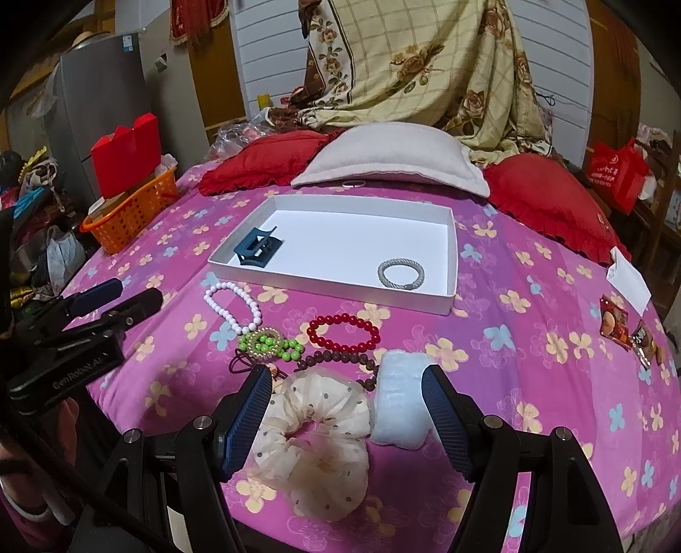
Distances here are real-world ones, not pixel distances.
The distance from point (212, 316) to point (437, 195) is 0.47 metres.
By my estimate, point (539, 227) is 0.38 metres from the camera.
In camera coordinates, point (306, 449) has a depth of 0.18 metres.
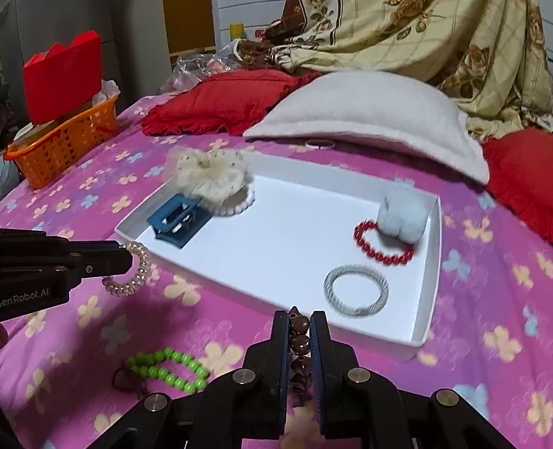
The distance from point (89, 194) to point (476, 69) is 1.08 metres.
By my estimate, point (388, 299) is 0.24 metres from the camera.
In camera coordinates, point (286, 197) has a depth of 0.37 metres.
